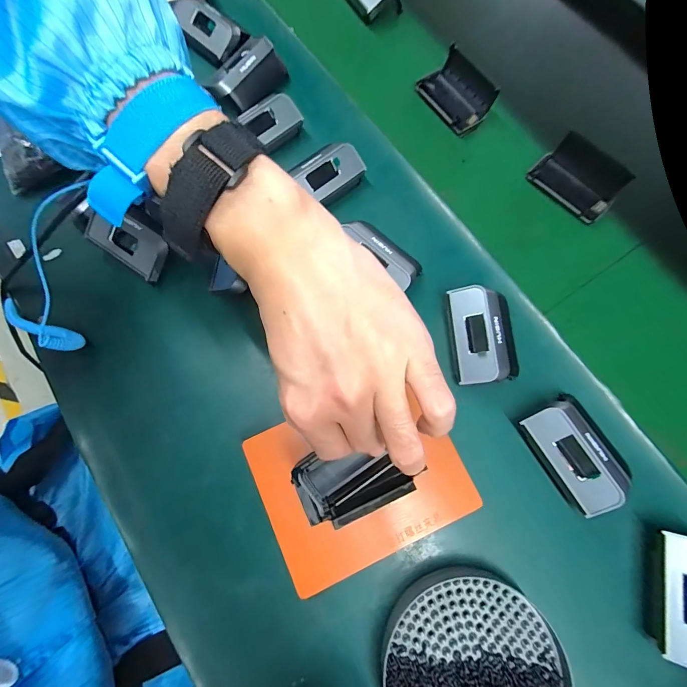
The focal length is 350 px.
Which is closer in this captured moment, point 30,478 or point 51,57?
point 51,57

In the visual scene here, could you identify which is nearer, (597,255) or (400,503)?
(400,503)

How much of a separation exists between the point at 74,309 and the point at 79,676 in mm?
269

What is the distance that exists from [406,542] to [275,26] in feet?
1.589

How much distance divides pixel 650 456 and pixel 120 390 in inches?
16.19

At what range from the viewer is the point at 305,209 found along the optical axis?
0.572 feet

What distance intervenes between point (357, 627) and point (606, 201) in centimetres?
40.3

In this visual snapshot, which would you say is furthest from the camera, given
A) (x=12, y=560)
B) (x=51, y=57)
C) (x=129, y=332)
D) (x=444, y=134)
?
(x=444, y=134)

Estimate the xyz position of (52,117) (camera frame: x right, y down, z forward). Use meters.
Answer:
(-0.126, -0.098, 0.153)

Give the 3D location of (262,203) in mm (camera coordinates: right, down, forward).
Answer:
(-39, -66, 167)

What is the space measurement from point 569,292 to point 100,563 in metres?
0.502

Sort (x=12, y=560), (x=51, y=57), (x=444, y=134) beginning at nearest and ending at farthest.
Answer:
(x=51, y=57) → (x=12, y=560) → (x=444, y=134)

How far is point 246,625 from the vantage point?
243 mm

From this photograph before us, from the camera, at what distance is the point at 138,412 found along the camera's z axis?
28.7cm

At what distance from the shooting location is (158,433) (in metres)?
0.281

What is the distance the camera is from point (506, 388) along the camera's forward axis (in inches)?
10.88

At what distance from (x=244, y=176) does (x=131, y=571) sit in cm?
39.7

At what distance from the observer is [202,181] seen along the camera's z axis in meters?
0.157

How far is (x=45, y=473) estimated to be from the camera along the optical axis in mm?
365

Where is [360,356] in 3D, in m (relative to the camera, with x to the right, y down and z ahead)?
(0.008, 0.006, 0.158)

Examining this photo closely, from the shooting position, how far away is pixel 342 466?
243 mm

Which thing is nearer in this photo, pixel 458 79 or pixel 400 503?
pixel 400 503

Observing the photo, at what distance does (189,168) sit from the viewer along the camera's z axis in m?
0.156
